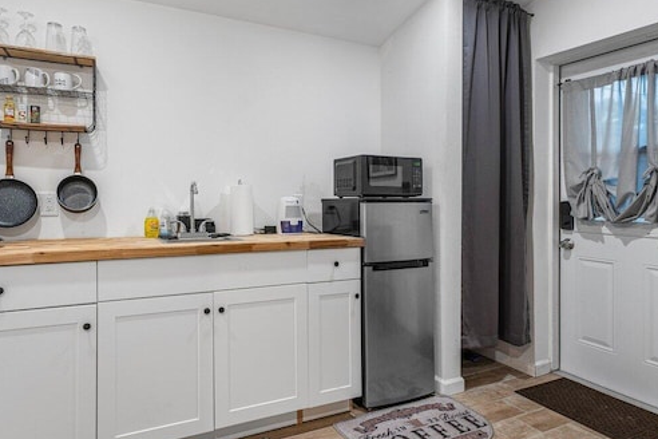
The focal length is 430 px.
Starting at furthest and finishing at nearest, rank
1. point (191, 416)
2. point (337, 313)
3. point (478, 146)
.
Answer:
1. point (478, 146)
2. point (337, 313)
3. point (191, 416)

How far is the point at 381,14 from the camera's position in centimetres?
286

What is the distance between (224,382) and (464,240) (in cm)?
170

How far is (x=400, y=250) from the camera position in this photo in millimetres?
2530

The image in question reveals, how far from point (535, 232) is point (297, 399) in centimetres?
195

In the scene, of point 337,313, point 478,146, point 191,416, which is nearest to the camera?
point 191,416

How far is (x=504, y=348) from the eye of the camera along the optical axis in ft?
10.7

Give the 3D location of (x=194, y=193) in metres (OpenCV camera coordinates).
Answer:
(-0.74, -0.14, 2.29)

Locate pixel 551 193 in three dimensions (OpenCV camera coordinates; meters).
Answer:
(1.52, -0.18, 3.09)

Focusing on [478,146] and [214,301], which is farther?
[478,146]

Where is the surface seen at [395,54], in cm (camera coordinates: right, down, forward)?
(46, -117, 306)

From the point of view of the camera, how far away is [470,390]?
2.82 metres

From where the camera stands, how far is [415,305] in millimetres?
2586

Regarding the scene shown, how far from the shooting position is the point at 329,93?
3.03 metres

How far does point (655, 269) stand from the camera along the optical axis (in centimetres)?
261

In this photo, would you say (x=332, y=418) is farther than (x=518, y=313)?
No

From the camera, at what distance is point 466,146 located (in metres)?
2.76

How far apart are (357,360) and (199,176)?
1.42 metres

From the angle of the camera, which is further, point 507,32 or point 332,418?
point 507,32

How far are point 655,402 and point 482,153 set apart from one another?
1.69m

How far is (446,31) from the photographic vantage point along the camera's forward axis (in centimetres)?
261

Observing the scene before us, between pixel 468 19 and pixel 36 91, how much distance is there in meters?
2.55

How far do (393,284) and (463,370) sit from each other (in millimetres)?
1093
